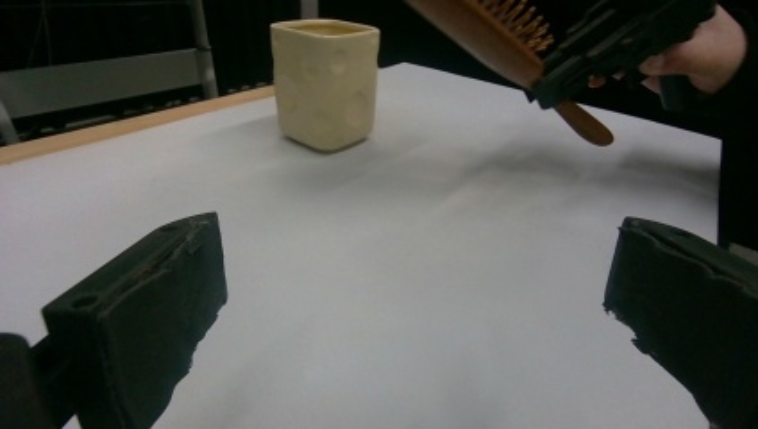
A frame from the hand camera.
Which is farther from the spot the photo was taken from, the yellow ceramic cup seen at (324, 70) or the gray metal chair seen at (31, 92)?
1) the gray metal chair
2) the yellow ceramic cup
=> 1
